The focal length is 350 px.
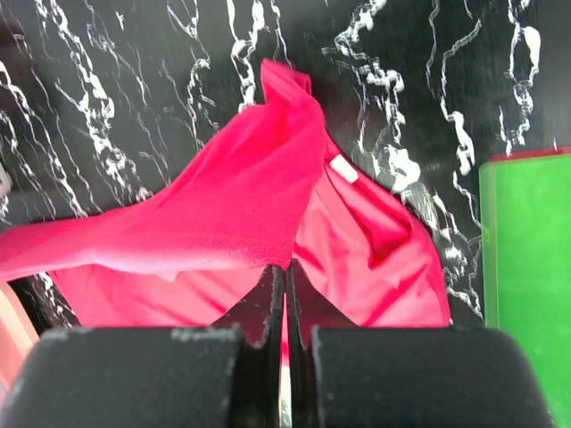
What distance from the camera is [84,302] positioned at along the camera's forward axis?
0.572 m

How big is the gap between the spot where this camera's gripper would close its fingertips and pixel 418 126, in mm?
219

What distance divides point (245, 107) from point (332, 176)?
0.370ft

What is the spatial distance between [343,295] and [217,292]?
0.579ft

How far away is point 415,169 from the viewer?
320 mm

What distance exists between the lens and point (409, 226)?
1.094ft

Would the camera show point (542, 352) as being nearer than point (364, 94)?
Yes

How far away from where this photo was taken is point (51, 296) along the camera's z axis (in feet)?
1.988

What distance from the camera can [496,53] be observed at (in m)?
0.267

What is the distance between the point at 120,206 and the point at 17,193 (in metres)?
0.205

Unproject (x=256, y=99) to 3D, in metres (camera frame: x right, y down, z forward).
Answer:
(-0.032, -0.118, 0.347)

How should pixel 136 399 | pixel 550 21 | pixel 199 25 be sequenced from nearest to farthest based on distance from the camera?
pixel 136 399, pixel 550 21, pixel 199 25

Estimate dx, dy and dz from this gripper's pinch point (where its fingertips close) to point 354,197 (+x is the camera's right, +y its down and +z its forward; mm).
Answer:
(65, -39, 189)

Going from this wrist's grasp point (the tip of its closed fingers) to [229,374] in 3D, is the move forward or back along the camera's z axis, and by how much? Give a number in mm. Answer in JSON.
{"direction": "back", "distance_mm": 104}

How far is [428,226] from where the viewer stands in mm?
334

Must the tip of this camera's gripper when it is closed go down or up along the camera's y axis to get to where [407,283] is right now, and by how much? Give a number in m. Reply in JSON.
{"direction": "down", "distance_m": 0.045}

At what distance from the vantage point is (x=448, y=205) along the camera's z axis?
12.66 inches

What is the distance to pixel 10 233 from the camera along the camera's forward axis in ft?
1.801

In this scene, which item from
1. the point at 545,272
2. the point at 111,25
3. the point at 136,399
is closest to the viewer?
the point at 136,399

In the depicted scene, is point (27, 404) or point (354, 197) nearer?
point (27, 404)

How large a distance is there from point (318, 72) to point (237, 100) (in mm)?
88

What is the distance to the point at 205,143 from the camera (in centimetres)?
38.5

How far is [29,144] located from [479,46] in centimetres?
55.5

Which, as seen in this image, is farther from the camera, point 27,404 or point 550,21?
point 550,21

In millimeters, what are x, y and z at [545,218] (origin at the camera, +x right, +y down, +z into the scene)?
(218, 0, 294)

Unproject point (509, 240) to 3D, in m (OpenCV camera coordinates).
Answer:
(0.198, 0.020, 0.311)

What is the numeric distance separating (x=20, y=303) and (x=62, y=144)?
0.349m
